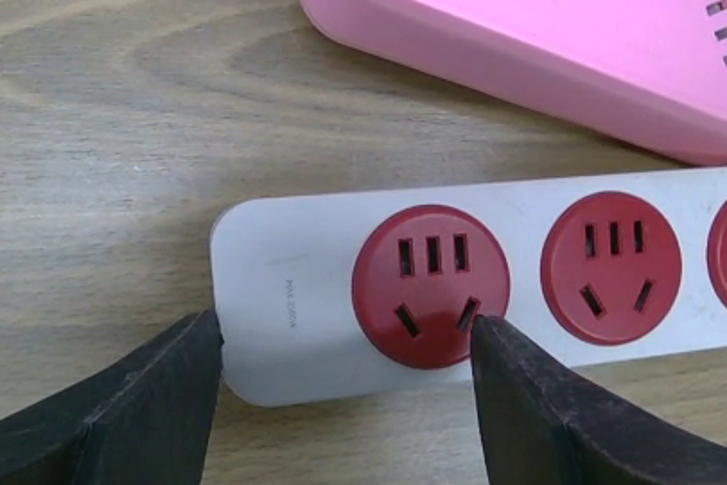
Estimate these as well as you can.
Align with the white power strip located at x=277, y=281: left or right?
left
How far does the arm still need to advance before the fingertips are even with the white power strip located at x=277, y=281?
0.8 cm
